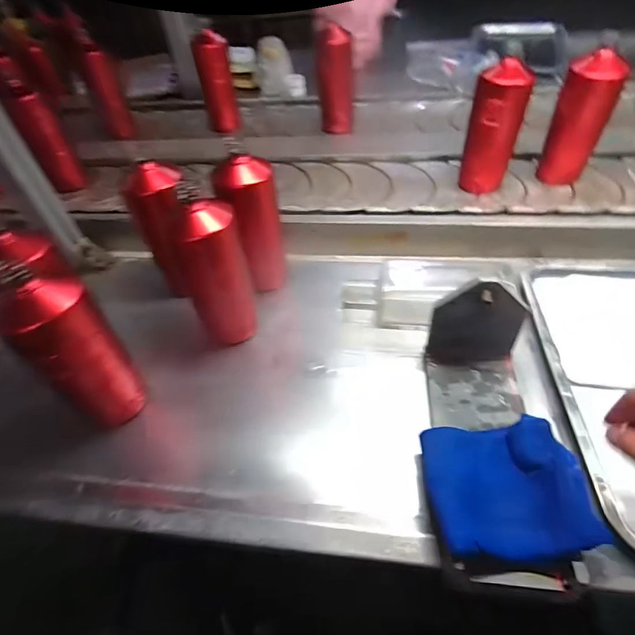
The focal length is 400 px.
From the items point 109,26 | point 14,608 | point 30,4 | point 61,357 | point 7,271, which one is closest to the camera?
point 7,271

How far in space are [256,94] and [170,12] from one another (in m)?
0.290

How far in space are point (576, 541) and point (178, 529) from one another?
34.3cm

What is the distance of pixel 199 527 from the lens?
375 millimetres

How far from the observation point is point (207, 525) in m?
0.374

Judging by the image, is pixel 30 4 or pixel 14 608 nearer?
pixel 14 608

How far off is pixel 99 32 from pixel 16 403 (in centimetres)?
178.9

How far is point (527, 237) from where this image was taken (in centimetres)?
62.7

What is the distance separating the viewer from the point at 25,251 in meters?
0.436

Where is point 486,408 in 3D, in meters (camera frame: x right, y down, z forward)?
(0.183, 0.099, 0.433)

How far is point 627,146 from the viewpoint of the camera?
0.740 m

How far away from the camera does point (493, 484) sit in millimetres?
350

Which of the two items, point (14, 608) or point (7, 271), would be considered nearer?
point (7, 271)

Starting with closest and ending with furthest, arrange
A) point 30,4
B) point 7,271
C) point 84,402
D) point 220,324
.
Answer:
point 7,271, point 84,402, point 220,324, point 30,4

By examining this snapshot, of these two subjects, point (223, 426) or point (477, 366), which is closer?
point (477, 366)

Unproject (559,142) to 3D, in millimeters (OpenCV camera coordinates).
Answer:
(394, -284, 649)

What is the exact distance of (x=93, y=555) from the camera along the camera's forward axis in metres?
0.808

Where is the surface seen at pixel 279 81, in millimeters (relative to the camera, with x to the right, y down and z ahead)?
(-109, -682, 1153)

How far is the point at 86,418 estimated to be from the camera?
1.447 feet

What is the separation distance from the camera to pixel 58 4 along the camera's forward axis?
1.479 m

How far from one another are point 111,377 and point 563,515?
1.468 feet

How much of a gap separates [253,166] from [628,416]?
0.463m

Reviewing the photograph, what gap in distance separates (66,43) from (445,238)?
1.449m
